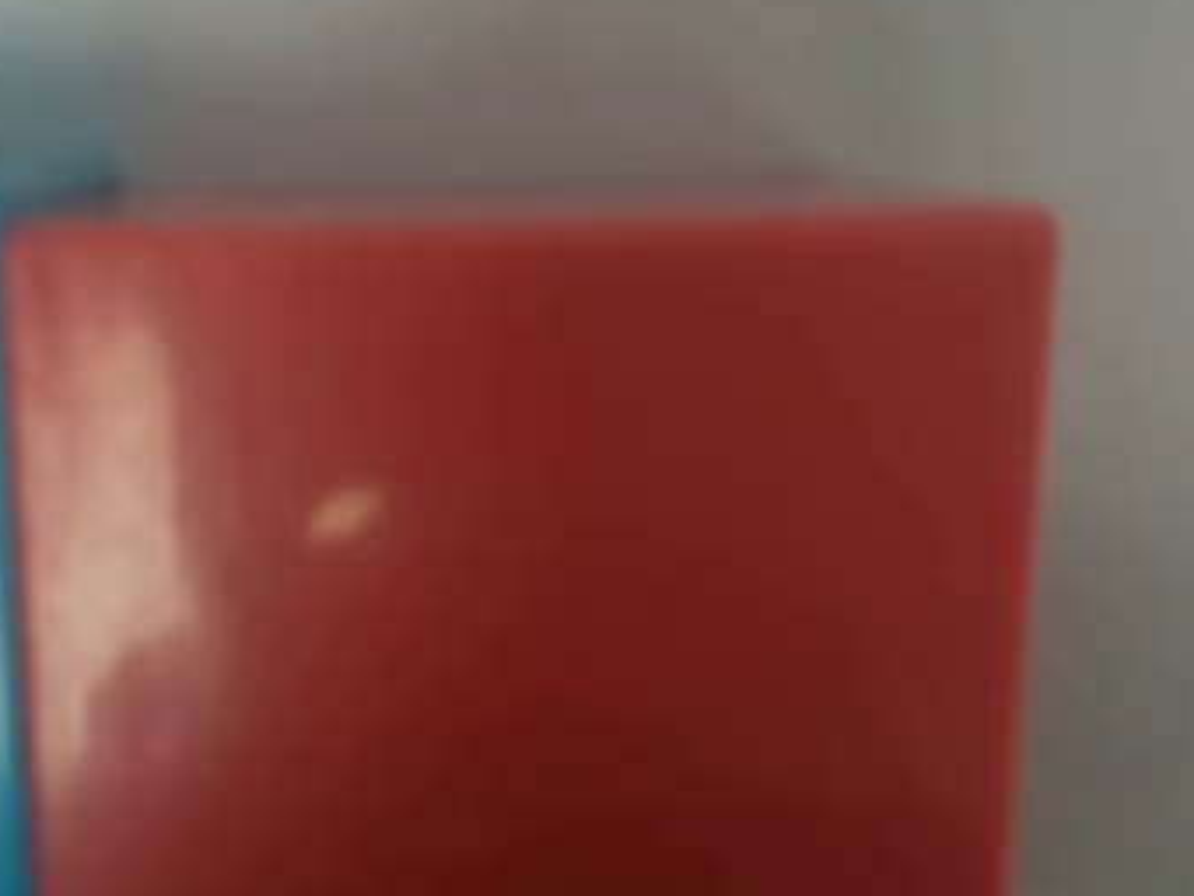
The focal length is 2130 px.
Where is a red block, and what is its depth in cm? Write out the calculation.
Pixel: (526, 593)
Opposite edges: (29, 693), (1017, 693)
Span in the image = 1017 − 29 = 988 px
Physical span ≈ 4.5 cm
Depth = focal length × physical span ÷ span in the image = 2130 × 4.5 ÷ 988 = 9.7 cm
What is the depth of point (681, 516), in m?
0.098
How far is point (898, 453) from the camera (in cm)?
9.6
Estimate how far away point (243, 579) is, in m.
0.099
